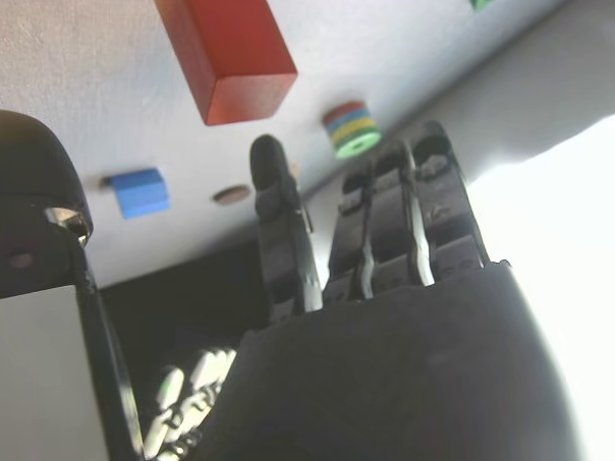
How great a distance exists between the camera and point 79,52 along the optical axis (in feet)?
0.483

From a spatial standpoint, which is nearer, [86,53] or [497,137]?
[86,53]

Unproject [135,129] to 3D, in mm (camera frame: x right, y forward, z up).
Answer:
(-105, 217, 62)

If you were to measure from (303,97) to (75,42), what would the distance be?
0.493ft

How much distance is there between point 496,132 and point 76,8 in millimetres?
342

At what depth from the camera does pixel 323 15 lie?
18.4cm

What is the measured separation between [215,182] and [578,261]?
371 mm

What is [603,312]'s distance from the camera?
30.1 centimetres

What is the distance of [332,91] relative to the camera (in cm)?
26.8

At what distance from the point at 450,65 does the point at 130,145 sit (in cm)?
27.6

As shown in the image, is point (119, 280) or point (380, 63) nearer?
point (380, 63)

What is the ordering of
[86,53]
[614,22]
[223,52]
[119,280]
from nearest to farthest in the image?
1. [223,52]
2. [86,53]
3. [614,22]
4. [119,280]

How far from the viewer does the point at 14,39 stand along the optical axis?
130 millimetres

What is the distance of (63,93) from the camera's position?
16.5 centimetres

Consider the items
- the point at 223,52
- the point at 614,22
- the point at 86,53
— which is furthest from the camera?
the point at 614,22

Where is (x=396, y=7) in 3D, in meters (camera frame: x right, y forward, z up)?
(0.052, 0.200, 0.130)

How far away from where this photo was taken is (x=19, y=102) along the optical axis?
16.0 cm

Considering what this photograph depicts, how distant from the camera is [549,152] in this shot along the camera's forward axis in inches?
11.87

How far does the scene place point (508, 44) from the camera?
313 millimetres

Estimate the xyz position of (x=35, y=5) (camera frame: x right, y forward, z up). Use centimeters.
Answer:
(-9.4, 12.2, 7.7)

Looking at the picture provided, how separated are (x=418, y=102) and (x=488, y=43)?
8.6 centimetres

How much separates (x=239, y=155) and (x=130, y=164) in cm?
9.3

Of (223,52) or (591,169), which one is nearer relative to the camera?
(223,52)
